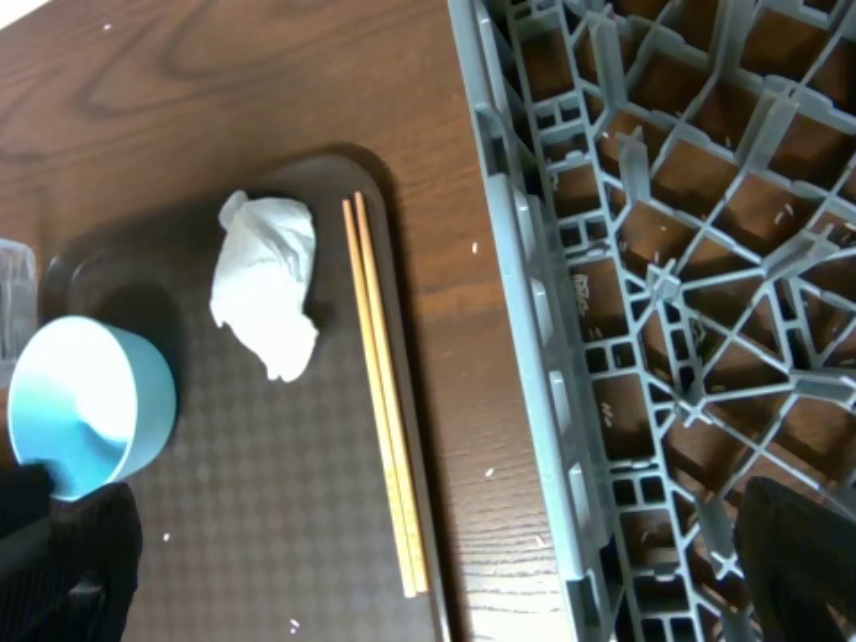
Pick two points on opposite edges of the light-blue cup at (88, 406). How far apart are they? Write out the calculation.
Physical size ≈ 11.9 cm
Edges: (26, 344), (147, 465)
Apparent size = √((147 - 26)² + (465 - 344)²) = 171 px
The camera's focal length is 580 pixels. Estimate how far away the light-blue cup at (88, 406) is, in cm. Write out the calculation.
Distance from the camera = focal length · physical size / apparent size = 580 · 11.9 / 171 = 40.4 cm
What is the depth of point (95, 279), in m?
0.442
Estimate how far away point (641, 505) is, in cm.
27.7
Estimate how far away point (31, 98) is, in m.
0.486
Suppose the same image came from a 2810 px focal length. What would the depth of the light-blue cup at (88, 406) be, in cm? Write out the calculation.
Distance from the camera = focal length · physical size / apparent size = 2810 · 11.9 / 171 = 195.5 cm
